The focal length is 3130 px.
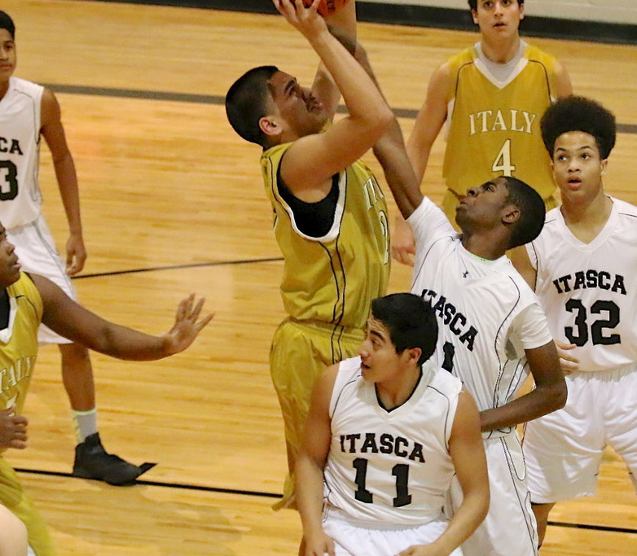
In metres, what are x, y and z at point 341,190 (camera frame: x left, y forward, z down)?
(-0.06, 8.33, -0.23)

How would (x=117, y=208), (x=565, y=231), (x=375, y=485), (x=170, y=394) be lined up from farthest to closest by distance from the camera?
(x=117, y=208)
(x=170, y=394)
(x=565, y=231)
(x=375, y=485)

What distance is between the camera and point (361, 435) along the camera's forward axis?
7.70m

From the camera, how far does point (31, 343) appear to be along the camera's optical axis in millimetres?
8667

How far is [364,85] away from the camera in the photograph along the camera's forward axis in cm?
773

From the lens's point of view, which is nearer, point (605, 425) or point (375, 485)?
point (375, 485)

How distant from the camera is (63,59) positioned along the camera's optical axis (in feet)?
77.4

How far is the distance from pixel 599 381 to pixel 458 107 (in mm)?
2978

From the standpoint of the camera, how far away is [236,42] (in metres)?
24.7

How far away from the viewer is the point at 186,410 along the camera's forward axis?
42.5 feet

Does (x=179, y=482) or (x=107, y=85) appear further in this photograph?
(x=107, y=85)

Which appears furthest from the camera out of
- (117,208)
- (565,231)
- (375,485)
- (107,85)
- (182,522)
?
(107,85)

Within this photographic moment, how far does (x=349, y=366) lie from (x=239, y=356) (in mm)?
6187

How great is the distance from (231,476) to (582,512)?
4.54ft

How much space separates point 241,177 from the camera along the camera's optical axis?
1890 centimetres

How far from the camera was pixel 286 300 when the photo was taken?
867 centimetres

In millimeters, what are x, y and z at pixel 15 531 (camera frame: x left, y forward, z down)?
(656, 6787, 549)

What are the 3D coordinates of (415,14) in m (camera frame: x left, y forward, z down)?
(-0.81, 26.04, -2.20)

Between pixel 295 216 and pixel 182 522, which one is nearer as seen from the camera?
pixel 295 216

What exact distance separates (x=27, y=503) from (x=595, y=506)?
3456 millimetres

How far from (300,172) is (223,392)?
5.31 meters

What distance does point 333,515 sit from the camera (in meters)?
7.88

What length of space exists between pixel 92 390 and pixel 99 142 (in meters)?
8.31
